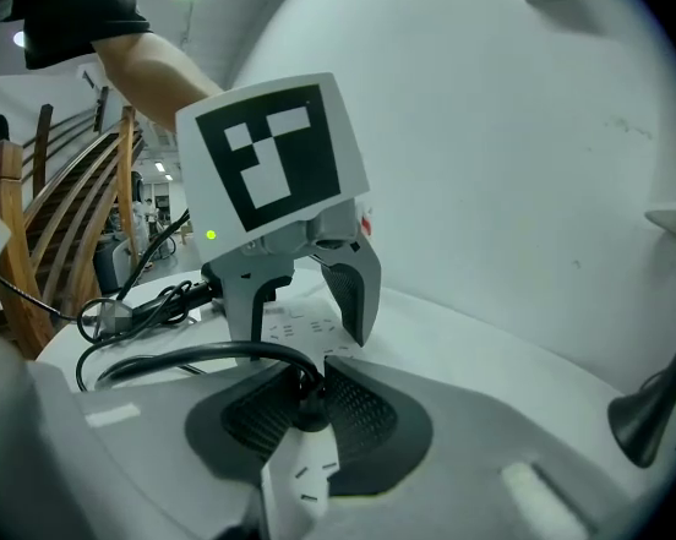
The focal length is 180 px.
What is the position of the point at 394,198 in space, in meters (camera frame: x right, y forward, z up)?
(0.109, 0.333, 0.133)

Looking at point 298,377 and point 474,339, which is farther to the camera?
point 474,339

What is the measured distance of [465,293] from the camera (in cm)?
26.9

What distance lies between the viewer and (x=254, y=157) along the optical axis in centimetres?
5.9

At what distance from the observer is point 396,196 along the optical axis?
1.083ft

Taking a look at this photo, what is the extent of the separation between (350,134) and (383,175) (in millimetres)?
305

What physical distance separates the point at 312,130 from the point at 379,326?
8.96 inches

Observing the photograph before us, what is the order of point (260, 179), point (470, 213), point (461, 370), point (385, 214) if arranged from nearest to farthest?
point (260, 179)
point (461, 370)
point (470, 213)
point (385, 214)

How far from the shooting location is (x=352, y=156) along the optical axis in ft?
0.25

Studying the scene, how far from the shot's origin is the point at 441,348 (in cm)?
19.9

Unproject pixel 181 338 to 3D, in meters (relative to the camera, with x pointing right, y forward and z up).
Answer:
(-0.183, 0.168, -0.084)

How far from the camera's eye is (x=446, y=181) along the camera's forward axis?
0.26 meters

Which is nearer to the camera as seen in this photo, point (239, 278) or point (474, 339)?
point (239, 278)

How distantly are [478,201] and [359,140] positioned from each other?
0.27 m

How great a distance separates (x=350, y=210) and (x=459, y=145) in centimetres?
27.0

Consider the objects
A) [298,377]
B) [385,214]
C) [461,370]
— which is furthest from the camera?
[385,214]

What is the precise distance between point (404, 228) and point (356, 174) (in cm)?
27.4

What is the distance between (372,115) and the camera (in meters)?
0.32

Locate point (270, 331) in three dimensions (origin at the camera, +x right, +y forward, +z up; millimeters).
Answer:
(-68, 174, -63)

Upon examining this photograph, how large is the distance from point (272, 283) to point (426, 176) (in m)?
0.30

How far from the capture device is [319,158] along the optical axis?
0.07m

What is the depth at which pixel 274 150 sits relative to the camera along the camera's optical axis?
0.06m

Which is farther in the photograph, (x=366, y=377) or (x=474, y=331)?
(x=474, y=331)
